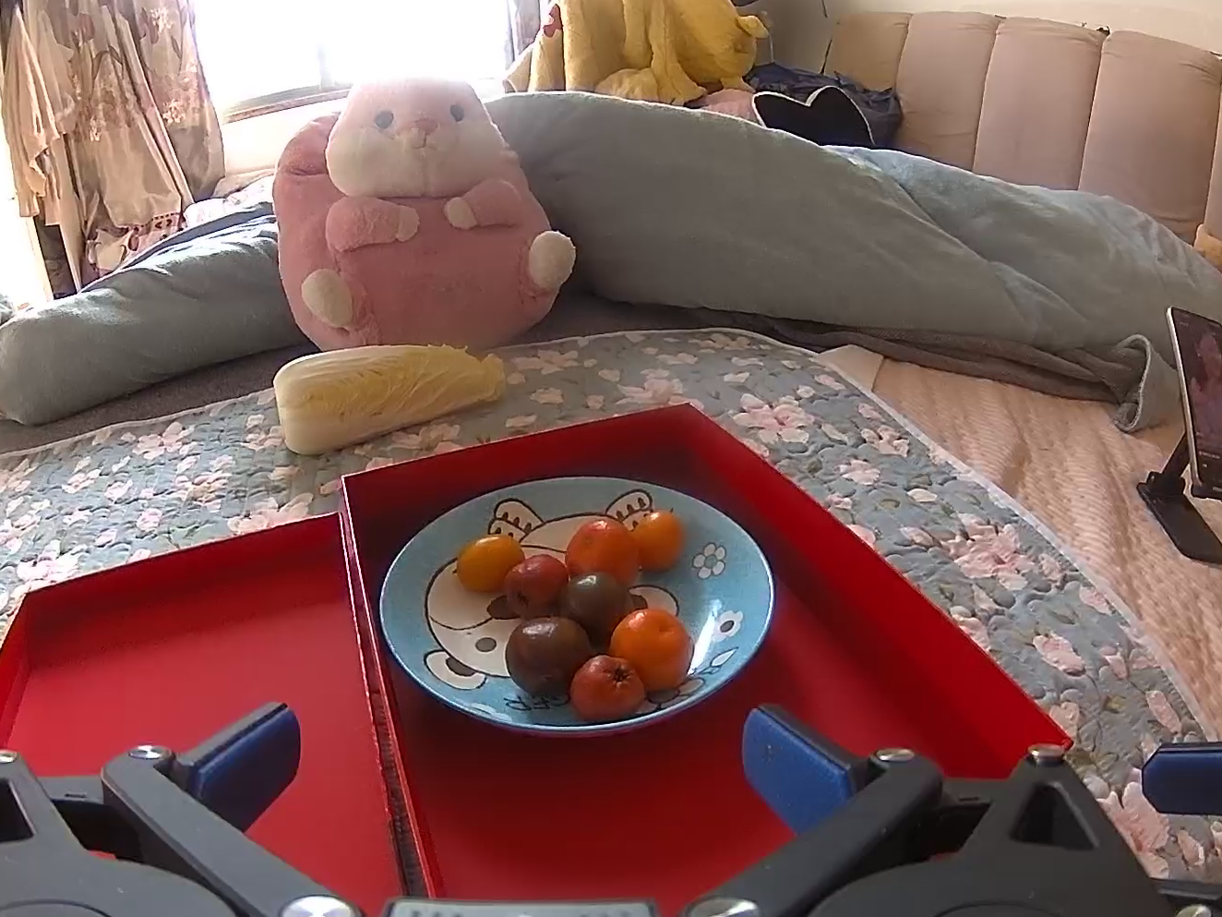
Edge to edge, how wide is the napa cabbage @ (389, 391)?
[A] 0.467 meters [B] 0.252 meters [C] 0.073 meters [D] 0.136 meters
[C]
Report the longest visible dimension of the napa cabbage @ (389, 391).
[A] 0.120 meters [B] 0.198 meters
[B]
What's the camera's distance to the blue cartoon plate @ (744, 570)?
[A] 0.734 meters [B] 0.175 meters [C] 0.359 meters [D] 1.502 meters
[C]
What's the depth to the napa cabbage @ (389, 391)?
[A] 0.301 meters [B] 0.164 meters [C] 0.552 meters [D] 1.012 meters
[C]
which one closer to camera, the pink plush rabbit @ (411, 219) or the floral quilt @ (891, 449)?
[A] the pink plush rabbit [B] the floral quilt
[B]
